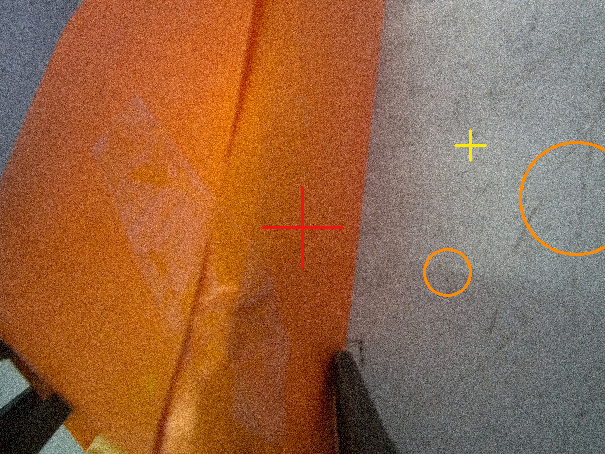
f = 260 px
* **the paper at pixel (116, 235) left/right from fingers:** left by 6 centimetres
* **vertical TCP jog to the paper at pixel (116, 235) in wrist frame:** up by 5 centimetres
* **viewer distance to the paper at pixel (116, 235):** 7 centimetres
